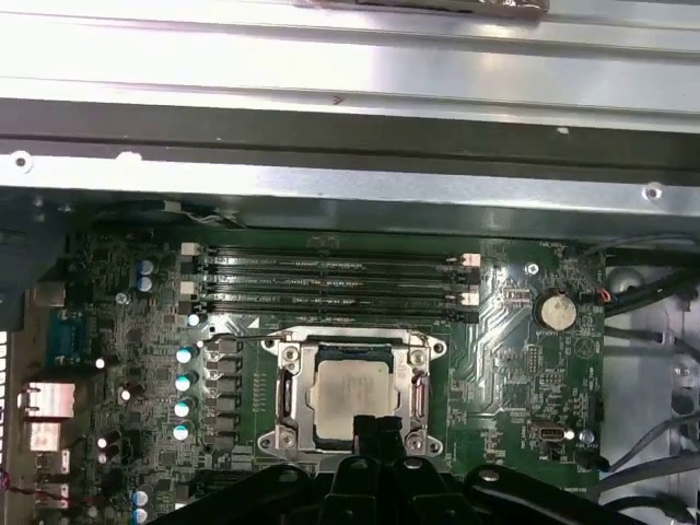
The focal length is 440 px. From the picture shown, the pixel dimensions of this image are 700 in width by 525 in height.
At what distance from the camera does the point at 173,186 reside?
0.305ft

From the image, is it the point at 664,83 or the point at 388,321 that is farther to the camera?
the point at 664,83

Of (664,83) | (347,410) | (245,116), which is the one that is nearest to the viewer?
(245,116)

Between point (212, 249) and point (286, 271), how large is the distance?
0.135 ft

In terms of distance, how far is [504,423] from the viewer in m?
0.24

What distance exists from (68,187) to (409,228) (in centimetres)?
16.7

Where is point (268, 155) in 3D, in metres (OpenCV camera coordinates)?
(-0.017, -0.024, 0.094)

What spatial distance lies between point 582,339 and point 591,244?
5.5cm

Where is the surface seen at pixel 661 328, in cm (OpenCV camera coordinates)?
(19.4, 3.8, 26.6)

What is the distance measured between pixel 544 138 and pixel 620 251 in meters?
0.21

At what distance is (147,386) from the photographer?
23.8 cm

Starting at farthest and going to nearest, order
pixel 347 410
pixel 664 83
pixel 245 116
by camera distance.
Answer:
1. pixel 664 83
2. pixel 347 410
3. pixel 245 116

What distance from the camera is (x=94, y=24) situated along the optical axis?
0.26 meters

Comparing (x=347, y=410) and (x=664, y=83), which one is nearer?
(x=347, y=410)

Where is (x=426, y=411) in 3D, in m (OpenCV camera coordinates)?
(0.043, 0.079, 0.237)

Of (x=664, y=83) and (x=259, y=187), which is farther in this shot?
(x=664, y=83)

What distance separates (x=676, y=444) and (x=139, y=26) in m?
0.42

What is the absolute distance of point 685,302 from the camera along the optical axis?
265mm

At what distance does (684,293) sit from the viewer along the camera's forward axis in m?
0.26

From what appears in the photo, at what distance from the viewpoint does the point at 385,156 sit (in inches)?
3.71

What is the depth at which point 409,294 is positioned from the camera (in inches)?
9.51

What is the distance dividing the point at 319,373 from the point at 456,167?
0.16 meters

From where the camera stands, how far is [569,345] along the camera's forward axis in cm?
24.6
